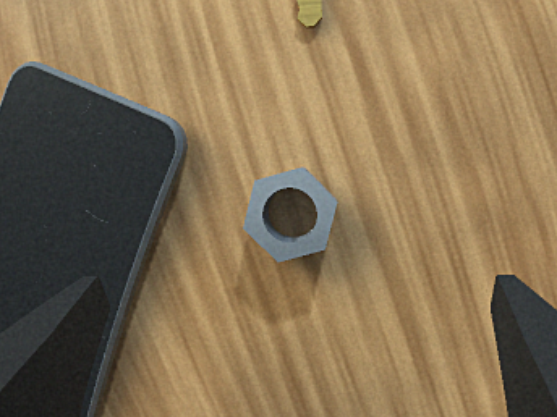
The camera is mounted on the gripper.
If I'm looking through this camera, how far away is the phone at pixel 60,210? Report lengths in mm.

approximately 174 mm

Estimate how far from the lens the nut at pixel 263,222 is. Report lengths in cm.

approximately 16.1 cm

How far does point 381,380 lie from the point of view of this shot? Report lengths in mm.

approximately 174 mm

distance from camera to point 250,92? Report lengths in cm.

approximately 17.2 cm

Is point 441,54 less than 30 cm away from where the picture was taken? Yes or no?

yes

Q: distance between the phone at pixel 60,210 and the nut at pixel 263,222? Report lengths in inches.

approximately 2.8 in

